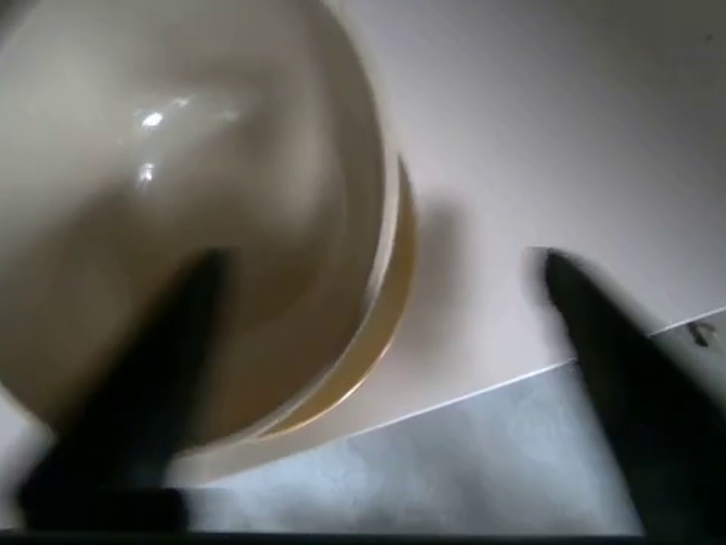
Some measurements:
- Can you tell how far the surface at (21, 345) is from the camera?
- 0.153 m.
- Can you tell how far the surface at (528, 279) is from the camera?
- 0.179 m.
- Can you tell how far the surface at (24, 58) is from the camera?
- 0.148 m.
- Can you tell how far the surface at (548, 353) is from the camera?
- 0.175 m.
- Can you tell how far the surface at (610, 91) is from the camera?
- 0.175 m.
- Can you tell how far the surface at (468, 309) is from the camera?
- 0.184 m.
